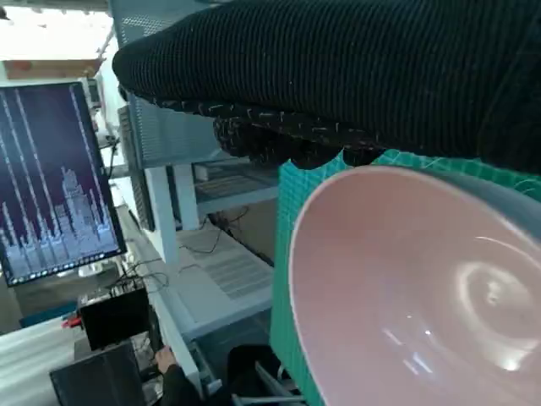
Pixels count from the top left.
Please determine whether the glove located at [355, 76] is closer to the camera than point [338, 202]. yes
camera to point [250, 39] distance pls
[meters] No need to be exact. Close to 0.07 meters.
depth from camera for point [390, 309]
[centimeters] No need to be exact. Close to 15 centimeters.
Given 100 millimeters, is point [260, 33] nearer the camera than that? yes
